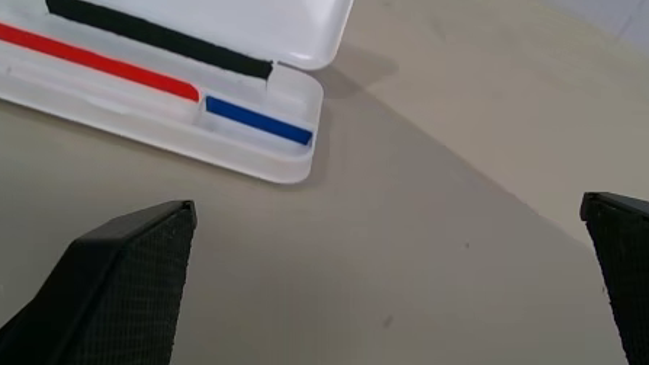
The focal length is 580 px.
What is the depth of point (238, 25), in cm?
31.9
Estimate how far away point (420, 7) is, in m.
0.53
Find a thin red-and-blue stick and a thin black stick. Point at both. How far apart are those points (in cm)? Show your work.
Thin red-and-blue stick: at (128, 73), depth ~ 28.4 cm
Thin black stick: at (158, 37), depth ~ 31.3 cm
Difference in the image plane ~ 2.5 cm
Depth difference = 31.3 - 28.4 = 2.9 cm
Straight-line distance = sqrt(difference in the image plane**2 + depth difference**2) = sqrt(2.5**2 + 2.9**2) = 3.8 cm
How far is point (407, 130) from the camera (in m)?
0.36
